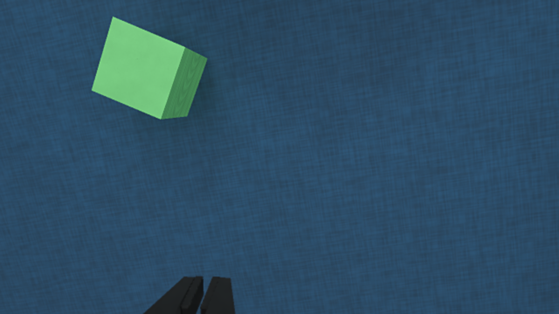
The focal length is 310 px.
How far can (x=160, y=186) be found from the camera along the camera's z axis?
206mm

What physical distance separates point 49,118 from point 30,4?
7.0 cm

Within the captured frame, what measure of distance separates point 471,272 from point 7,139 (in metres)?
0.322

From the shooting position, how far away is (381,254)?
20.5cm

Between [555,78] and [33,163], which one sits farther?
[33,163]

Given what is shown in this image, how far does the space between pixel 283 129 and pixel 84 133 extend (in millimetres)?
132

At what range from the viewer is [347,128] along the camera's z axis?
0.631 feet

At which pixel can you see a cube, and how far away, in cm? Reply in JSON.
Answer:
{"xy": [148, 71], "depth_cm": 15.5}

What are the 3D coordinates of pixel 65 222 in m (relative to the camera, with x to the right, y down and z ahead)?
(-0.149, 0.046, 0.215)

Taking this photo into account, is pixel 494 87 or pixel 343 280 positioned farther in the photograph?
pixel 343 280

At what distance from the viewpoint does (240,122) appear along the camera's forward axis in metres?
0.196

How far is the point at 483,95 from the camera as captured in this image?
0.184 metres

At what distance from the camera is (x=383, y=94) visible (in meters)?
0.188

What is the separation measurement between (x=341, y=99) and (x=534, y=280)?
17.4 cm

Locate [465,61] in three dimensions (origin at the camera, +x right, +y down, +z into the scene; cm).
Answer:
(10.9, -5.6, 18.2)

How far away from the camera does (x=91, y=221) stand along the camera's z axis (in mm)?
214

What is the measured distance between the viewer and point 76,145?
0.672ft
